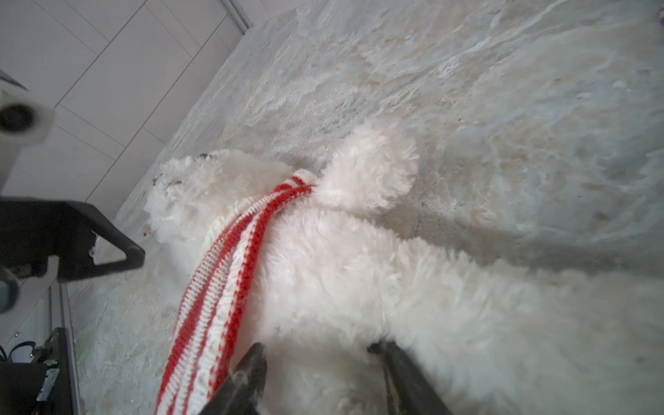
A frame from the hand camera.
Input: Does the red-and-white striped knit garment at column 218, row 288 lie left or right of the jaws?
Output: left
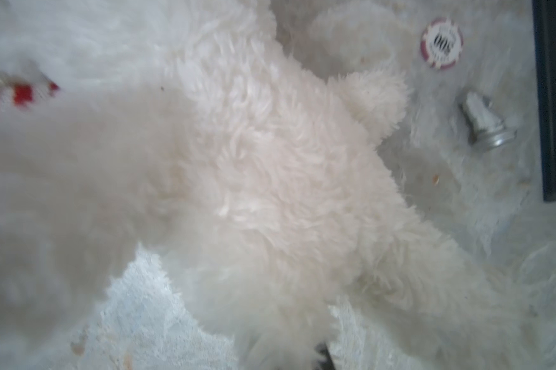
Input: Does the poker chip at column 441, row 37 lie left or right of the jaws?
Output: right
